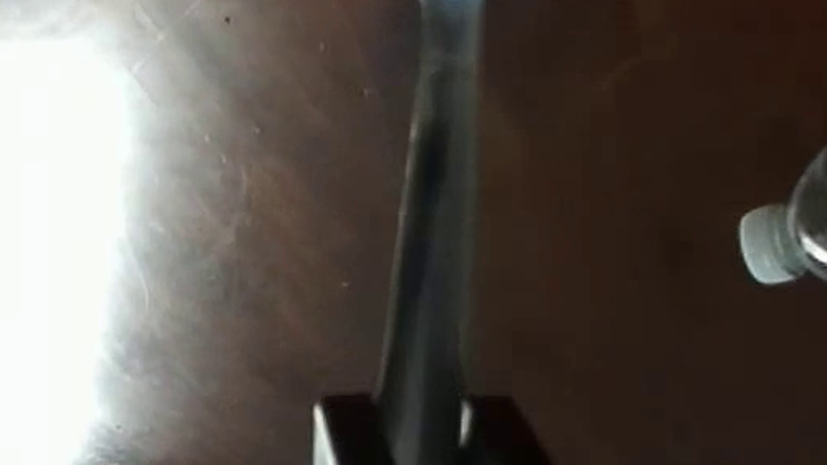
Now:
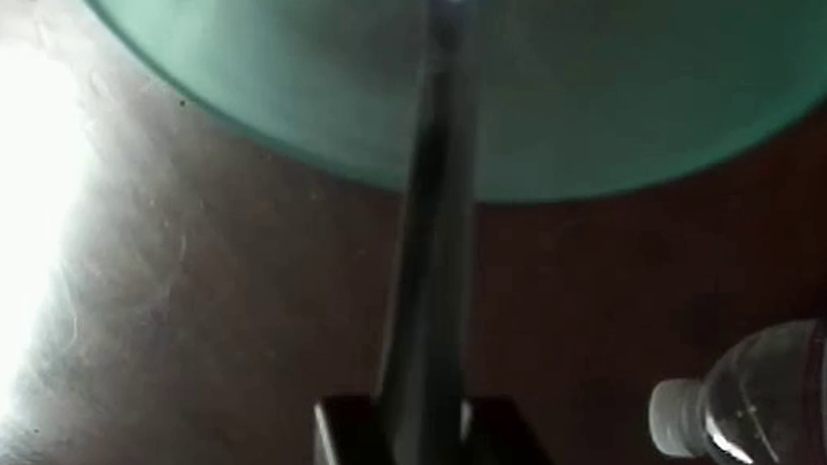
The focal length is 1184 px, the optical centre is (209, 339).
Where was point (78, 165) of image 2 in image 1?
[132, 114]
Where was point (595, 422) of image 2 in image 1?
[680, 286]
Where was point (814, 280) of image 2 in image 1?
out of view
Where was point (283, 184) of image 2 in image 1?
[337, 88]
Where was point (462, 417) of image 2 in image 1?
on the gripper
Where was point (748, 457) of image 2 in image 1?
out of view
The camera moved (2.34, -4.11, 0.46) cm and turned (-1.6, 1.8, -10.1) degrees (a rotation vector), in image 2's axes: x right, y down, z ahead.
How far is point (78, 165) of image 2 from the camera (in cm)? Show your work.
Same point in image 1: (132, 114)
Lens distortion: small
Corrected for the turn = (132, 114) rotated by (1.6, -1.8, 10.1) degrees = (138, 66)
Shift in y = 66 - 165 = -99 px
Pixels from centre = 66 - 339 = -273 px
Depth = (focal length * move down - pixels from centre * move ahead) / shift = (1184 * (-4.11) - (-273) * 0.46) / (-99) = (-4866.24 - (-125.58)) / (-99) = -4740.66 / (-99) = 47.9 cm
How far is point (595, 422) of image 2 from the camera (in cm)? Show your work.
Same point in image 1: (680, 286)
Lens distortion: small
Corrected for the turn = (680, 286) rotated by (1.6, -1.8, 10.1) degrees = (643, 333)
Shift in y = 333 - 422 = -89 px
Pixels from centre = 333 - 339 = -6 px
Depth = (focal length * move down - pixels from centre * move ahead) / shift = (1184 * (-4.11) - (-6) * 0.46) / (-89) = (-4866.24 - (-2.76)) / (-89) = -4863.48 / (-89) = 54.6 cm
